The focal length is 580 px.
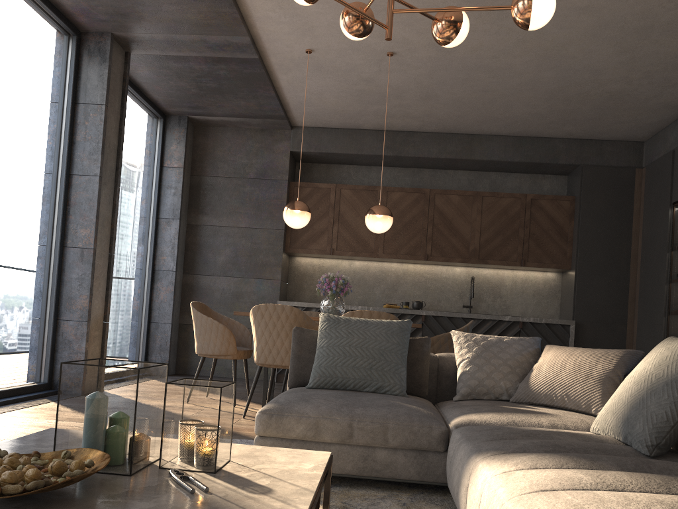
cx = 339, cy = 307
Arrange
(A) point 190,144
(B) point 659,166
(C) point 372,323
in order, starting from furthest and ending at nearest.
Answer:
(A) point 190,144 → (B) point 659,166 → (C) point 372,323

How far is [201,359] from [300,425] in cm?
249

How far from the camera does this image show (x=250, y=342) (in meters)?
5.14

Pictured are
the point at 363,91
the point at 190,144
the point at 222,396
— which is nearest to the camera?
the point at 222,396

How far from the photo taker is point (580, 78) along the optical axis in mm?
5207

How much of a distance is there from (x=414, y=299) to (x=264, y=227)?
204 cm

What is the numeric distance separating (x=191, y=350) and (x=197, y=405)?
569cm

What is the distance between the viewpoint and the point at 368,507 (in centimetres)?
228

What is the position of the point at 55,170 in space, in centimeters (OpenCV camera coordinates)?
(-228, -110, 470)

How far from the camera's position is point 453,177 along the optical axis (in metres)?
7.33

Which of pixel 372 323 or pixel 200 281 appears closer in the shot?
pixel 372 323

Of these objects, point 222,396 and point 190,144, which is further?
point 190,144

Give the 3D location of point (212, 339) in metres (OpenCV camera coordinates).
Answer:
(-1.02, 0.25, 4.74)

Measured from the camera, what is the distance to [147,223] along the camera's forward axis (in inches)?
259

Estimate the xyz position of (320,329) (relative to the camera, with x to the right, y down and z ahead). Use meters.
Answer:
(-0.10, 0.12, 3.23)

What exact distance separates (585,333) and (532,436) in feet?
16.6

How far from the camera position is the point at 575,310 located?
6665 millimetres

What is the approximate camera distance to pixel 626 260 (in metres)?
6.64

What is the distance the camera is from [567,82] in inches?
209

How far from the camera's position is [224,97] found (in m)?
6.10

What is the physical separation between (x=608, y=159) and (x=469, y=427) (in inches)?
217

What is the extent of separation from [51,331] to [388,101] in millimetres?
3897

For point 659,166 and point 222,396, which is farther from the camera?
point 659,166
